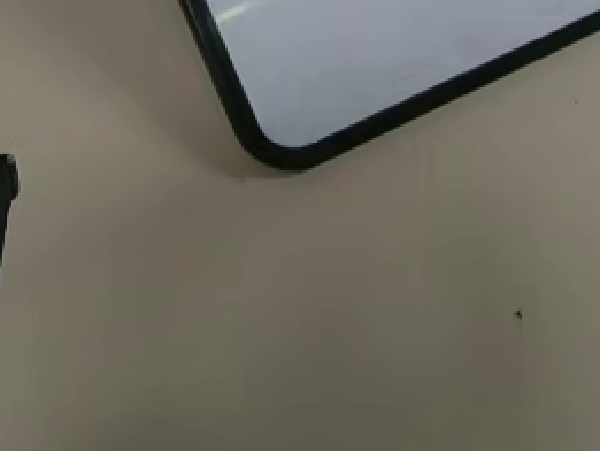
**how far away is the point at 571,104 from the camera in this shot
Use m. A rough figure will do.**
Approximately 0.21 meters

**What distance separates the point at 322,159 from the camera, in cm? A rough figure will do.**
Approximately 20 centimeters

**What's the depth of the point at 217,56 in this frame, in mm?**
Approximately 192 millimeters

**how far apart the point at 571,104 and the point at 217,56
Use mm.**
Approximately 84 millimeters

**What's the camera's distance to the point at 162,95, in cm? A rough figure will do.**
Approximately 21 centimeters

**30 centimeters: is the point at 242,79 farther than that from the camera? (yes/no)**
No

